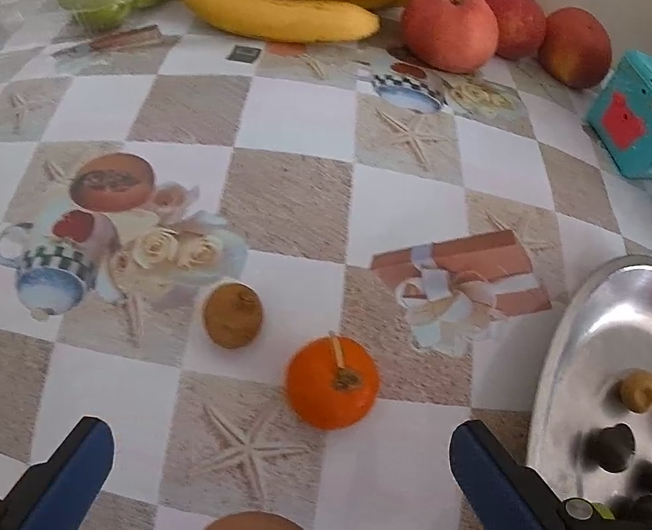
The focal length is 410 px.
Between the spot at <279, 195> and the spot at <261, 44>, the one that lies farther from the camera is the spot at <261, 44>.
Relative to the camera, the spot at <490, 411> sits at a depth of 174 millimeters.
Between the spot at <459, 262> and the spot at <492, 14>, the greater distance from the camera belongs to the spot at <492, 14>.
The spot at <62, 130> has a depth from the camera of 213 millimeters.
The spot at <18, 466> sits 131 millimeters from the camera.
